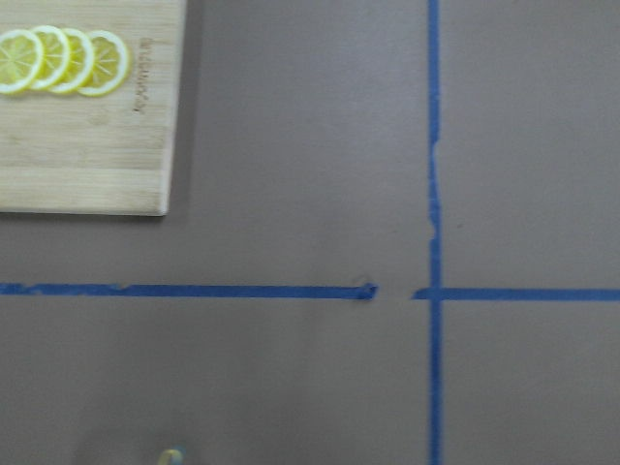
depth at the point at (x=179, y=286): 38 cm.
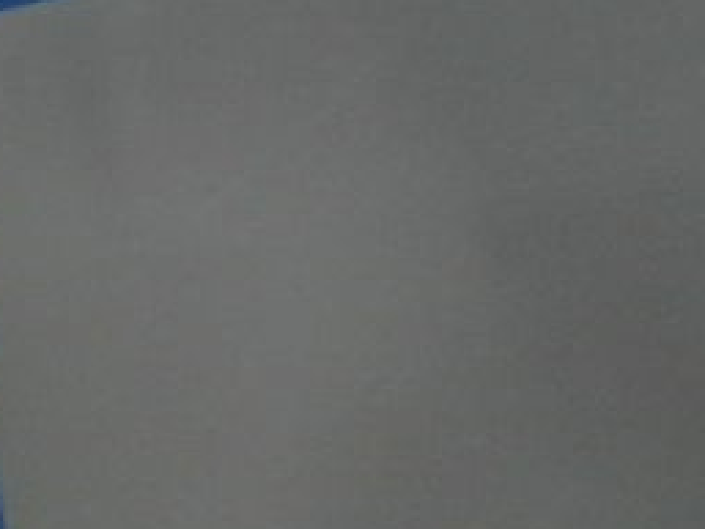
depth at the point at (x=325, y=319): 34 cm.
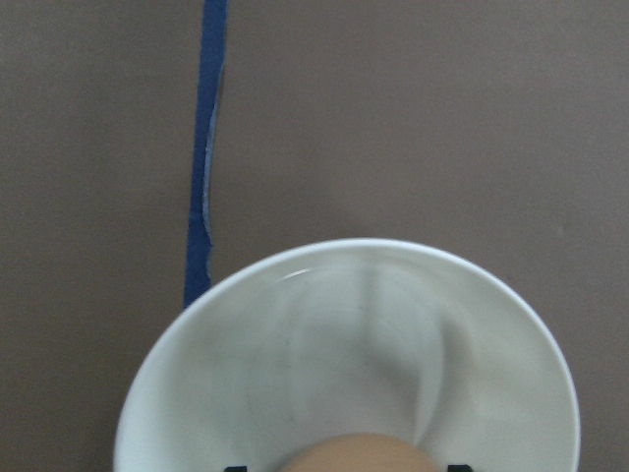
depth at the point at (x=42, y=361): 17 cm.
